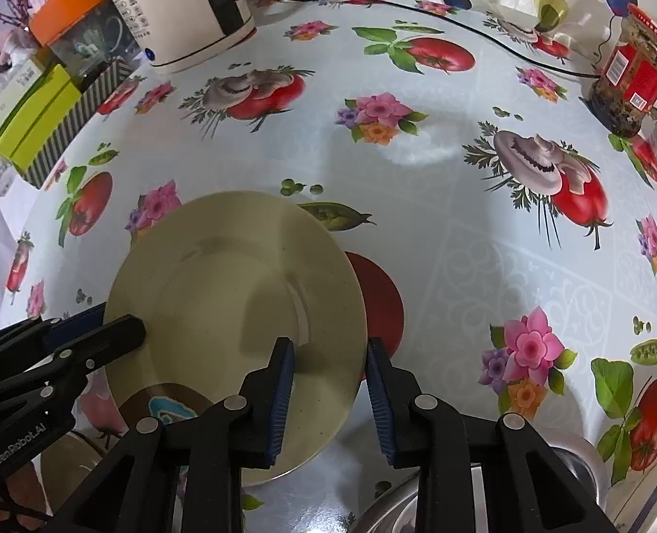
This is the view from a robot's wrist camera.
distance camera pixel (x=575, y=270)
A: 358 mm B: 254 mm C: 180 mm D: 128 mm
D
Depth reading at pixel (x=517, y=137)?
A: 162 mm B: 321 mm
A
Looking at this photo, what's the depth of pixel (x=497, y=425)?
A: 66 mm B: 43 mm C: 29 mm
A
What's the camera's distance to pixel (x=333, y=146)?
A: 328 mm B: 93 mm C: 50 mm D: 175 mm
D
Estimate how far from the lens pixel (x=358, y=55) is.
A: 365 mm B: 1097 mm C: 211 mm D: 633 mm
C
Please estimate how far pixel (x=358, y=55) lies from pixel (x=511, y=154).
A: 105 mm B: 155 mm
B
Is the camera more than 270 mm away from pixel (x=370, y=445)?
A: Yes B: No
B
